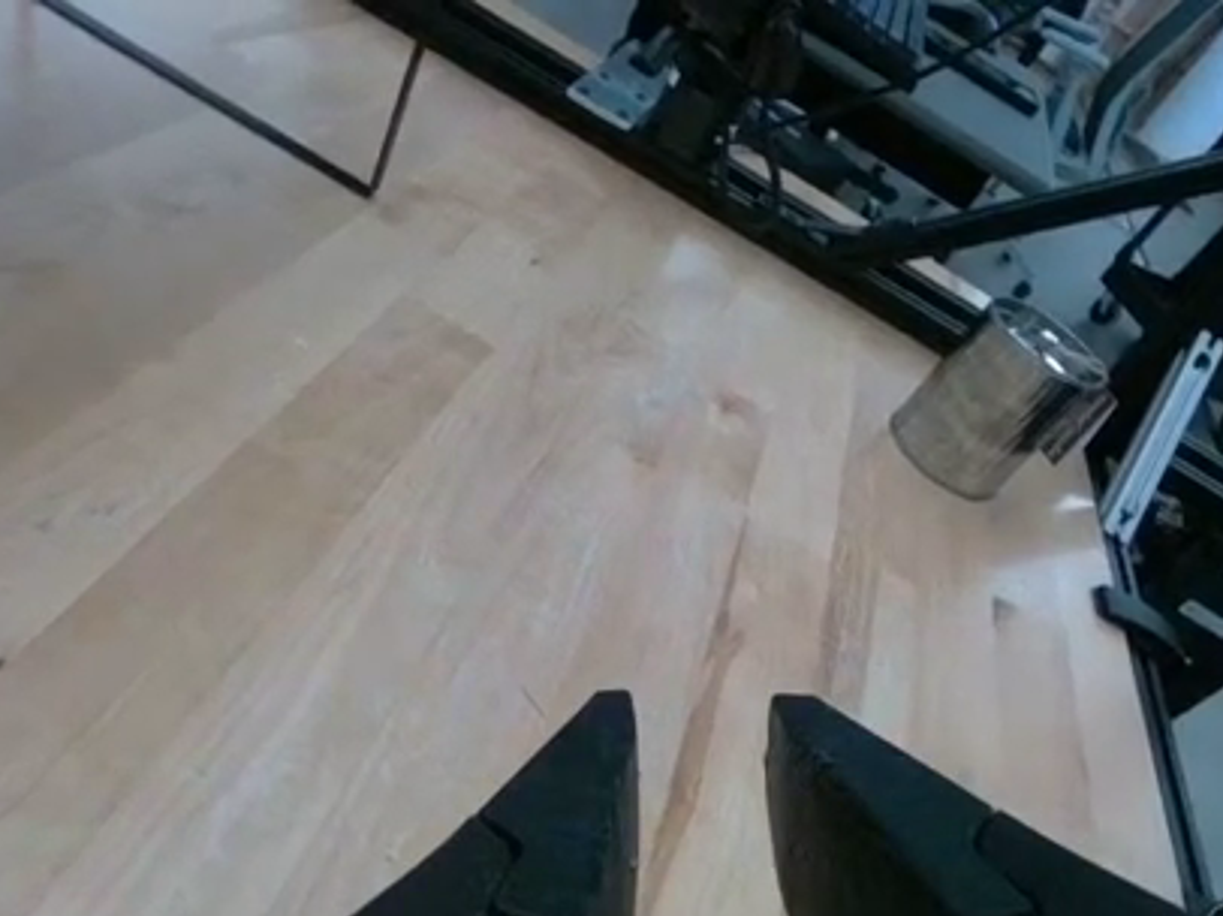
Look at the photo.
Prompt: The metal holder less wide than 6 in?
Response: yes

